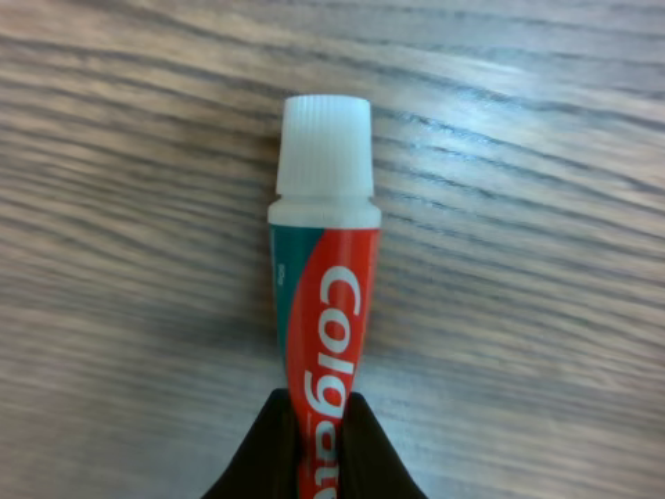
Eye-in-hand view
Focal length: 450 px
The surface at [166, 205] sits eleven centimetres from the camera.
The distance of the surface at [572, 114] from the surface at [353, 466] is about nine centimetres.
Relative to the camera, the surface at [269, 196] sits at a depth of eleven centimetres.
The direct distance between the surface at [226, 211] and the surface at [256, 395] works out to five centimetres.
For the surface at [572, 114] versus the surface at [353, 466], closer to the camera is the surface at [353, 466].
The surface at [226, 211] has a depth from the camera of eleven centimetres.
